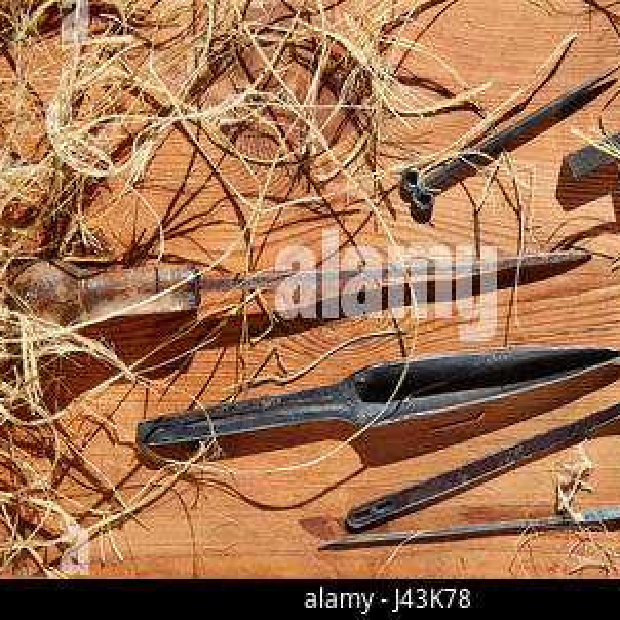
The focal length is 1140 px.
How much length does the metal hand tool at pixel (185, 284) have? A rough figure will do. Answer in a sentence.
It comes to about 37 centimetres.

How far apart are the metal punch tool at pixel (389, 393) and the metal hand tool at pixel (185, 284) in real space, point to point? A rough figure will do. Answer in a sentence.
I get 15 centimetres.

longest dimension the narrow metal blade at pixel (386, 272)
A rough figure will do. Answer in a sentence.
That's around 25 centimetres.

